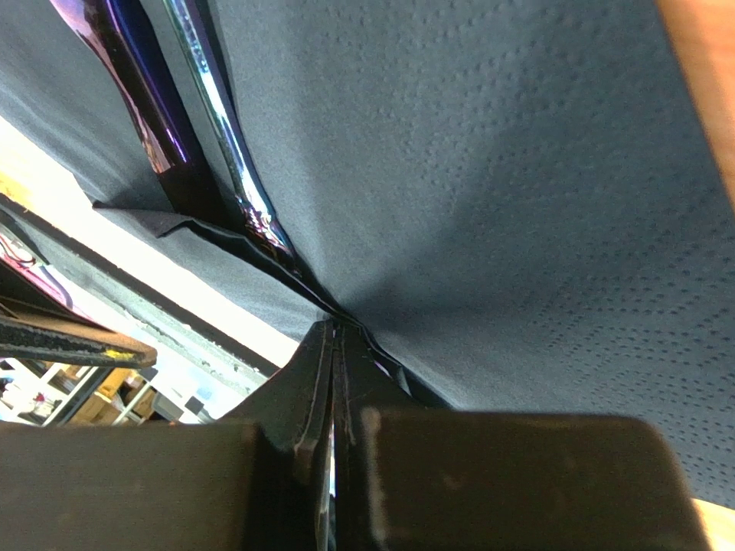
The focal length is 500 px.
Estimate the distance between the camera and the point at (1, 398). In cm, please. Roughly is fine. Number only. 377
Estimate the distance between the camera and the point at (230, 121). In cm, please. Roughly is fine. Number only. 9
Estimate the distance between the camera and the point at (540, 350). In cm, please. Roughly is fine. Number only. 10
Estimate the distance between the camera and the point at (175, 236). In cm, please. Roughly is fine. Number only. 16
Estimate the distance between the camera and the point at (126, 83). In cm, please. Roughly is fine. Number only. 10
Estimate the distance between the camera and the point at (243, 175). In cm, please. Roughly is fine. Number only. 11
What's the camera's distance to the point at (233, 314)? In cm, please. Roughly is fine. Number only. 24
